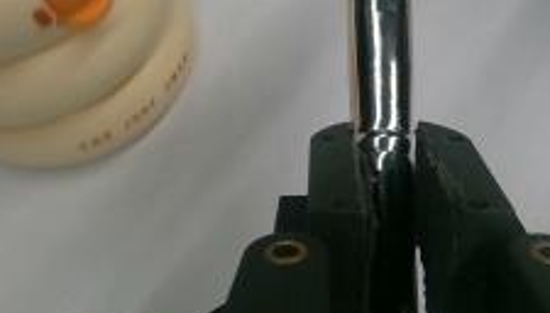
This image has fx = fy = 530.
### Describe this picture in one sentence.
A dark gripper holds a shiny metal rod-like object over a pale surface, with a rounded cream object with orange on it at the upper left.

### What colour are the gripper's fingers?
The gripper's fingers are black.

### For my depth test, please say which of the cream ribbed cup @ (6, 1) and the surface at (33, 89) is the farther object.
the surface at (33, 89)

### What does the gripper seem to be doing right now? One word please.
Holding

